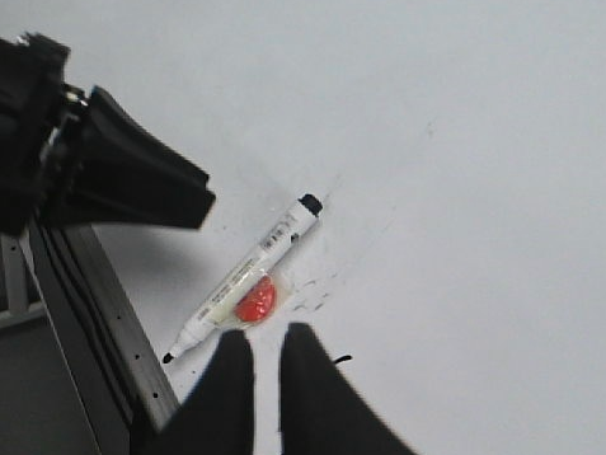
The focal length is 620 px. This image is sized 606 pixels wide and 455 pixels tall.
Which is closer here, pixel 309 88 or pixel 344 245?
pixel 344 245

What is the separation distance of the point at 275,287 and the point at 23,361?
3.757 ft

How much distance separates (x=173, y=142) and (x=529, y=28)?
24.3cm

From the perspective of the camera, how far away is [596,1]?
333 mm

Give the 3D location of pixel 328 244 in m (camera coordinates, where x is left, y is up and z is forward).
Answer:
(-0.015, -0.010, 0.358)

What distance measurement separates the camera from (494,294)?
0.31 metres

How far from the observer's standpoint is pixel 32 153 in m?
0.23

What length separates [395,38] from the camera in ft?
1.26

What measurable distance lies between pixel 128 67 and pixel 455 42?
0.878 feet

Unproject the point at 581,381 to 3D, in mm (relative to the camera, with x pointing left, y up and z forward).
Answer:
(-119, -66, 279)

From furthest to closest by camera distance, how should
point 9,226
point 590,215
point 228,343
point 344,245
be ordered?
point 344,245
point 590,215
point 9,226
point 228,343

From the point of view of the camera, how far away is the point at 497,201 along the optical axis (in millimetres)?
322

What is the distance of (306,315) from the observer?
0.35m

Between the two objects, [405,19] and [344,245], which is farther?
[405,19]

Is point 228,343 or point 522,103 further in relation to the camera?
point 522,103

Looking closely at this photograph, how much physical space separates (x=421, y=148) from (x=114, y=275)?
22.2cm

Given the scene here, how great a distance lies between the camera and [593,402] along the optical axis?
27.5cm

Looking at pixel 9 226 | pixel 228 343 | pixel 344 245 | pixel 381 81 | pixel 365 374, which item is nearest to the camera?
pixel 228 343

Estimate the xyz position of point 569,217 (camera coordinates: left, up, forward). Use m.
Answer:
(-0.126, 0.005, 0.304)

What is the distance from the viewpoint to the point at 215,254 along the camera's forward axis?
392 mm

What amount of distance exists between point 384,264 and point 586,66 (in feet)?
0.47

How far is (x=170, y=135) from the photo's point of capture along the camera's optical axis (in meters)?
0.45

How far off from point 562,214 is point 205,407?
0.866ft
